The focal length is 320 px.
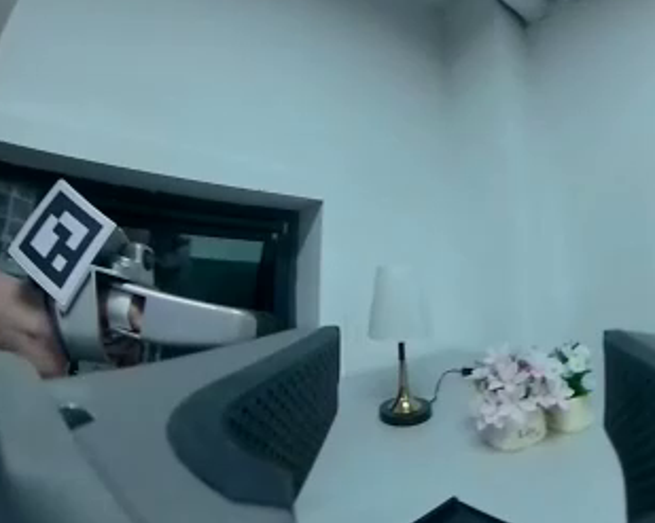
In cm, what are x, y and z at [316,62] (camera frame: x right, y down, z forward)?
(-9.0, -74.3, 111.8)

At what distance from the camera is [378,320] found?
29.47 inches

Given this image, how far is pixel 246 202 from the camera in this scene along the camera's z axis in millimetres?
1223

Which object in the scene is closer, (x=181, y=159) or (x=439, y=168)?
(x=181, y=159)

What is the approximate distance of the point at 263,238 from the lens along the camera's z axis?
1323 millimetres

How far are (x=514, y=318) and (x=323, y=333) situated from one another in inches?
44.10

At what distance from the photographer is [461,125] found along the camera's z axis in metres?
1.238

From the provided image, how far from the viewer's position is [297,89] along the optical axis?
1100 millimetres

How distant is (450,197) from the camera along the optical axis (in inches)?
51.37

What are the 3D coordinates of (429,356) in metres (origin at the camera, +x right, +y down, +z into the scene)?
(0.363, 0.377, 1.205)

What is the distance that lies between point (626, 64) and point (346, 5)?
1.214 m

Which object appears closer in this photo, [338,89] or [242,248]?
[338,89]

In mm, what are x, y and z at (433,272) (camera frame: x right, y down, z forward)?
(417, 54, 1267)

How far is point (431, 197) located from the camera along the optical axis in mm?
1273

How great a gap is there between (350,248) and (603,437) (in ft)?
2.986

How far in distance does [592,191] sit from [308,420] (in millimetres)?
1224

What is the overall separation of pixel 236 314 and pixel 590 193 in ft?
3.914

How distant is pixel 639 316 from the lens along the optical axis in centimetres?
72.6

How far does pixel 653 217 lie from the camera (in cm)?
64.2

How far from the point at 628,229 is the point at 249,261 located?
1436 mm

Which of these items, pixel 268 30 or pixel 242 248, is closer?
pixel 268 30
